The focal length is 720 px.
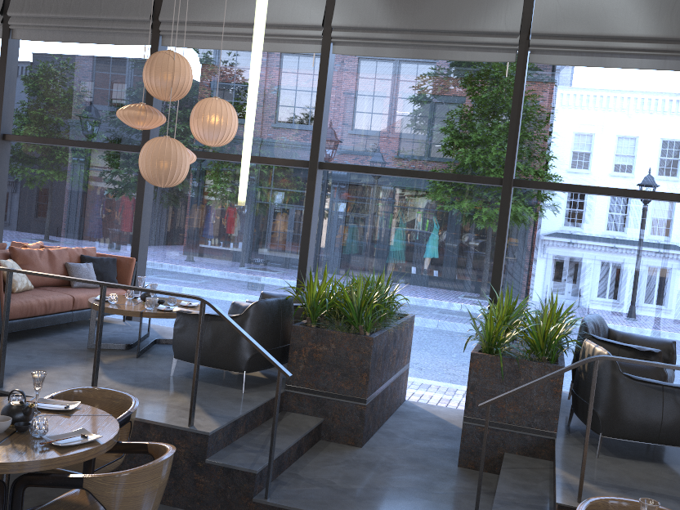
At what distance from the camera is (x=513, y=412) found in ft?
18.0

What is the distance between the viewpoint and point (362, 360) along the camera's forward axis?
582 centimetres

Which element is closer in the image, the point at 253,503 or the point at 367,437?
the point at 253,503

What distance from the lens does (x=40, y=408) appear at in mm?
4069

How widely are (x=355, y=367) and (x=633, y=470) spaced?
2.17 metres

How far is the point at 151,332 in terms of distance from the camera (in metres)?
7.91

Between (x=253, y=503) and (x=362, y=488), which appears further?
(x=362, y=488)

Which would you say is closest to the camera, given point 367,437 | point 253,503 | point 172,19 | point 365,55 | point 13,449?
point 13,449

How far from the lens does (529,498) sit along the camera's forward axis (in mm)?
4608

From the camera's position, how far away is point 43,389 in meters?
5.26

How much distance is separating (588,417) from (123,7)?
22.8 feet

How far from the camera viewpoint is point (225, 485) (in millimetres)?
4664

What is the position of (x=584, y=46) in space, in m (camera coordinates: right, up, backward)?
(2.38, 2.02, -7.00)

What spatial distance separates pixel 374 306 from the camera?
594 cm

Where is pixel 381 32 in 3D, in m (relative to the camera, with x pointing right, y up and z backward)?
(0.43, 2.33, -7.57)

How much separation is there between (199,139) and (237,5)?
6.30 feet

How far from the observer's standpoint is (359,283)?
5.94 meters

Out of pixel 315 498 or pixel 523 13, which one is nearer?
pixel 315 498

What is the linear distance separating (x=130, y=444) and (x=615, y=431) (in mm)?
3203

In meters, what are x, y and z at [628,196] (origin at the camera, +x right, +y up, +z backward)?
(2.79, 0.57, -6.98)

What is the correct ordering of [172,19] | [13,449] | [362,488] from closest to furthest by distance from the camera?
[13,449] < [362,488] < [172,19]

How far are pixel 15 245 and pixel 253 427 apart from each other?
4876 millimetres

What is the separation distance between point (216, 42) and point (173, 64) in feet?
4.91
